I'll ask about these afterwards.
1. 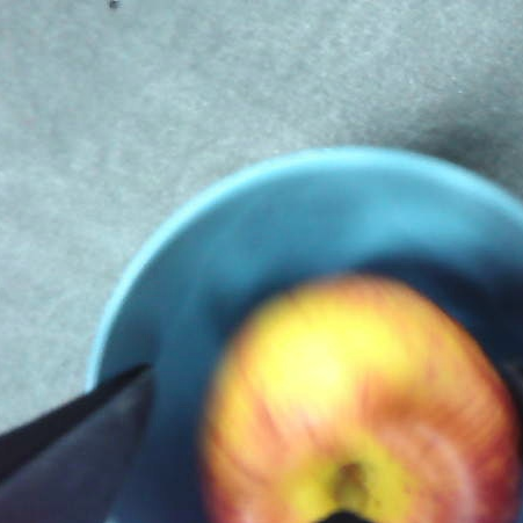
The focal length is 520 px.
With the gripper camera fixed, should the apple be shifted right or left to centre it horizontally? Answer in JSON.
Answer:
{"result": "left"}
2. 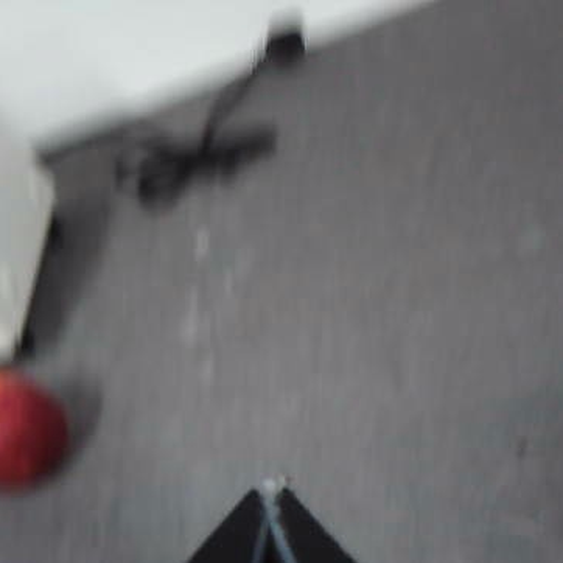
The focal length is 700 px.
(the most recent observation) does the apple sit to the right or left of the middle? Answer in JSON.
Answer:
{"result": "left"}
